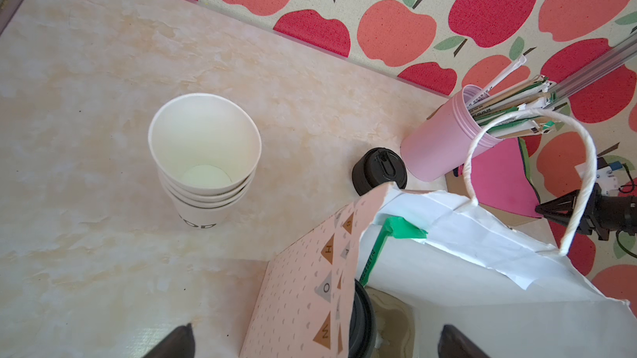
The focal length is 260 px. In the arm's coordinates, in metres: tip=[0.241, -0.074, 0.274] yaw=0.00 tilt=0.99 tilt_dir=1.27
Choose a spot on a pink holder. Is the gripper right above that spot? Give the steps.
Pink holder: at (434, 150)
Where the gripper would land: (227, 330)
Offset right in the image ≈ 0.311 m
Offset up in the image ≈ 0.269 m
Image right, in the arm's axes = (cos(yaw), sin(yaw)) = (cos(0.00), sin(0.00)) = (1.000, 0.000)
Image up, in the arm's axes = (-sin(yaw), cos(yaw)) = (0.000, 1.000)
Move = offset right × image right + offset up × image up = 0.311 × (1.000, 0.000) + 0.269 × (0.000, 1.000) = (0.311, 0.269) m
Target = tip + move = (0.241, -0.074) + (0.311, 0.269) = (0.552, 0.195) m
Distance to move = √(0.311² + 0.269²) = 0.411 m
Lined up (within 0.02 m)? 0.411 ≥ 0.02, so no
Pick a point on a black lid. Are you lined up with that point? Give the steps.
Black lid: at (379, 167)
Where the gripper would land: (227, 330)
Offset right in the image ≈ 0.206 m
Offset up in the image ≈ 0.225 m
Image right, in the arm's axes = (cos(yaw), sin(yaw)) = (cos(0.00), sin(0.00)) = (1.000, 0.000)
Image up, in the arm's axes = (-sin(yaw), cos(yaw)) = (0.000, 1.000)
Move = offset right × image right + offset up × image up = 0.206 × (1.000, 0.000) + 0.225 × (0.000, 1.000) = (0.206, 0.225) m
Target = tip + move = (0.241, -0.074) + (0.206, 0.225) = (0.447, 0.151) m
Distance to move = √(0.206² + 0.225²) = 0.305 m
Lined up (within 0.02 m)? 0.305 ≥ 0.02, so no
